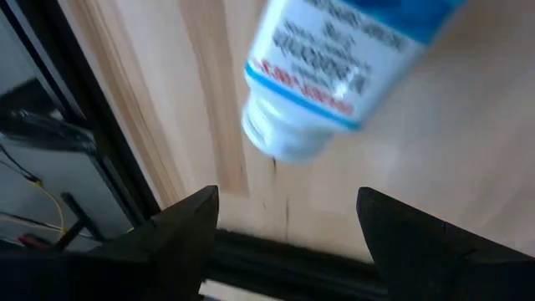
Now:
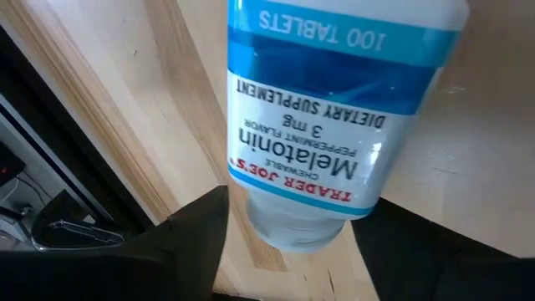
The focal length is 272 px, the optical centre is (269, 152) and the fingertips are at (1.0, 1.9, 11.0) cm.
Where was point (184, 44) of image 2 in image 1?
out of view
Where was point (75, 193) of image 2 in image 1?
[49, 84]
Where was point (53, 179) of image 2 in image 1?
[23, 61]
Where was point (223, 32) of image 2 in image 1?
out of view
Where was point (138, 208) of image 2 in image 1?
[114, 121]
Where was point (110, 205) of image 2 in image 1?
[84, 101]
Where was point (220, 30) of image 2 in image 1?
out of view
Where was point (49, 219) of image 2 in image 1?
[9, 107]
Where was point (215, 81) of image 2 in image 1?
out of view
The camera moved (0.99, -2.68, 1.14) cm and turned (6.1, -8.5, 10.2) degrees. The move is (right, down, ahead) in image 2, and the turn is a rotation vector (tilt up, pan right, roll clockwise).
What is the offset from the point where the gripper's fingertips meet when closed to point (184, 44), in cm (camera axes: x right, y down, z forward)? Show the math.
Same point in image 1: out of view, so can't triangulate
Depth by eye ≈ 9.8 cm
Right of the camera = (x − centre x) × depth ÷ focal length = (184 − 269) × 9.8 ÷ 272 = -3.1 cm
Down from the camera = (y − centre y) × depth ÷ focal length = (44 − 152) × 9.8 ÷ 272 = -3.9 cm
Offset = (right, down, depth) − fingertips = (-3.1, -3.9, 9.8) − (1.0, 1.9, 11.0) = (-4.1, -5.8, -1.2) cm
Is that point where the fingertips would close? no
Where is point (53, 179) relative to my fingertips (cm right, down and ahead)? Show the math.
Same point in image 1: (23, 61)
Lens distortion: small
With the camera's turn undone = (23, 61) rotated by (-6.1, 8.5, -10.2) degrees = (84, 136)
Shift in y = 136 − 179 = -43 px
Pixels from centre = 136 − 152 = -16 px
Depth = (focal length × move down − pixels from centre × move ahead) ÷ shift = (272 × (-2.68) − (-16) × 1.14) ÷ (-43) = (-728.96 − (-18.24)) ÷ (-43) = -710.72 ÷ (-43) = 16.5 cm
Right of the camera ≈ -13.3 cm
Down from the camera ≈ 1.7 cm
Offset = (right, down, depth) − fingertips = (-13.3, 1.7, 16.5) − (1.0, 1.9, 11.0) = (-14.3, -0.2, 5.5) cm
Is that point where the fingertips would close? no
